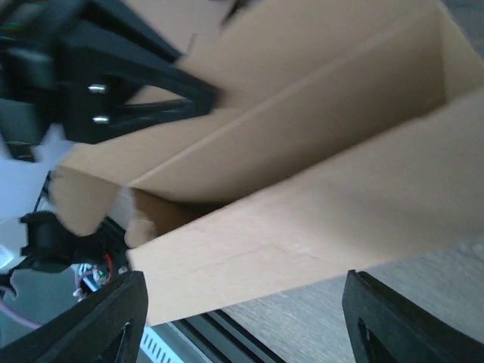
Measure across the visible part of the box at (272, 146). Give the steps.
True size ≈ 14.5 cm
Endpoints: (237, 16), (309, 283)
Size in pixels = sqrt((309 - 237)^2 + (283 - 16)^2) = 277 px
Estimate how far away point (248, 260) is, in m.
0.182
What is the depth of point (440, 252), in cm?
27.9
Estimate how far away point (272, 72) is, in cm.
16.7
